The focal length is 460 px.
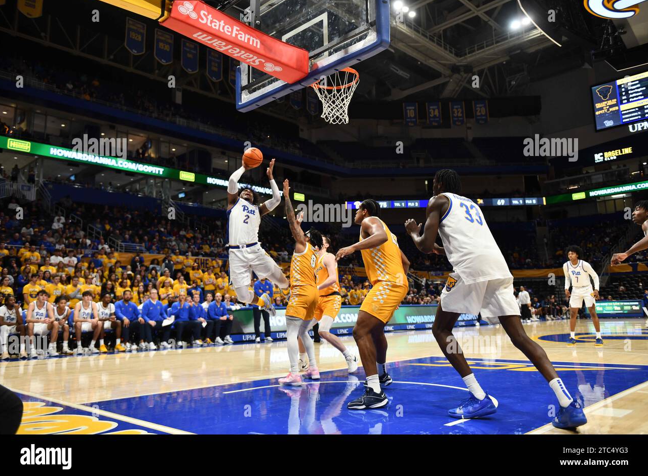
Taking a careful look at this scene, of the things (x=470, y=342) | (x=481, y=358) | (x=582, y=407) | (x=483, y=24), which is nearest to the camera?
(x=582, y=407)

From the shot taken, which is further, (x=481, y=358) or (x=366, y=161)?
(x=366, y=161)

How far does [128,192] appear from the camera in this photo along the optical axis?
2457 centimetres

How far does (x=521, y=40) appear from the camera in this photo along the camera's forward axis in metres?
26.1

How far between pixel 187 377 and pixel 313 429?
10.6 ft

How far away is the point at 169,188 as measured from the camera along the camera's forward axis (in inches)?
1140

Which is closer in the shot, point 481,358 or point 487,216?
point 481,358

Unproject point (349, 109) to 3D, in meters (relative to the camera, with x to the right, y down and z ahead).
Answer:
(1.97, -9.78, 34.90)

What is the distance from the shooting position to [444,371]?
5.95 meters

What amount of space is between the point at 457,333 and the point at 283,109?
76.0ft

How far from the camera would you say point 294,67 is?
21.2 ft

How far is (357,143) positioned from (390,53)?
907 cm

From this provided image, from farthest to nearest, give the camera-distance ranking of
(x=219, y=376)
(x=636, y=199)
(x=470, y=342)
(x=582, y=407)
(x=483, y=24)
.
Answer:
(x=636, y=199) > (x=483, y=24) > (x=470, y=342) > (x=219, y=376) > (x=582, y=407)

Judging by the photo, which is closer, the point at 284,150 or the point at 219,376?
the point at 219,376

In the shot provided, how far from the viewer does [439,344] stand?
3.72 metres

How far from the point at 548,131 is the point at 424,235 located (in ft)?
126

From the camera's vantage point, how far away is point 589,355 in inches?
282

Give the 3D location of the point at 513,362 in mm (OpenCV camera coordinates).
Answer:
(2702, 1782, 6531)

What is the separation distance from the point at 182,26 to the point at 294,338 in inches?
163

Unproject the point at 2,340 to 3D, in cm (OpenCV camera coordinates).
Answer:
(-614, 196, 876)

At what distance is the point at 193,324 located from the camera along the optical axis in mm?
11629

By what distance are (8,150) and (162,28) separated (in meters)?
9.41

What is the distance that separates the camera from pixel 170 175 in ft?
81.9
